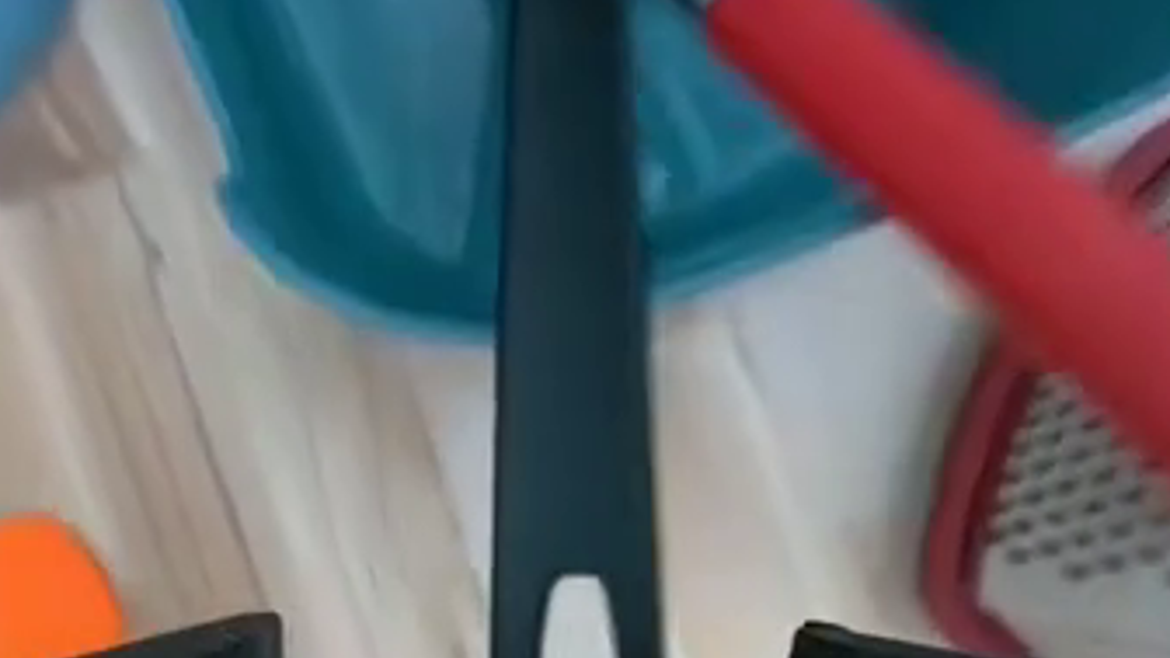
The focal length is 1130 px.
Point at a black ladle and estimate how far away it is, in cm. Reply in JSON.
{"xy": [555, 297], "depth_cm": 16.3}
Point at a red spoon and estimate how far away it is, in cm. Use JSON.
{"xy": [1001, 210], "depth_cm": 14.4}
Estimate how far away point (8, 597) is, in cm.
28.8
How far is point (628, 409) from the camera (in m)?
0.157
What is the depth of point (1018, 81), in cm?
21.4
